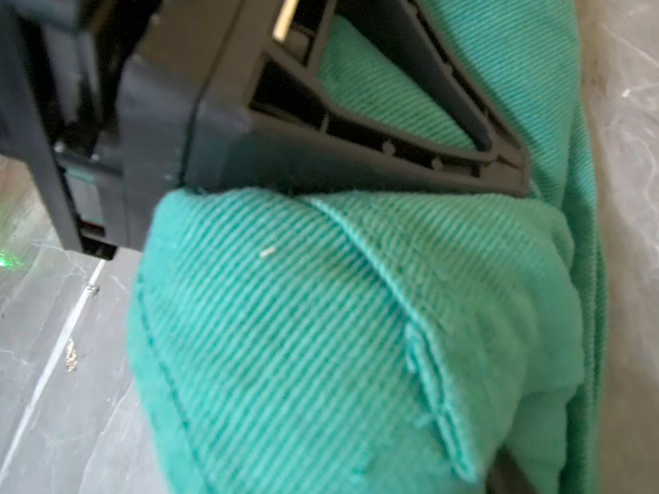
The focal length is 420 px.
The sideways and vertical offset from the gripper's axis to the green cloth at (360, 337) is 0 inches right and 2 inches up.
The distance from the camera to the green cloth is 2 inches.
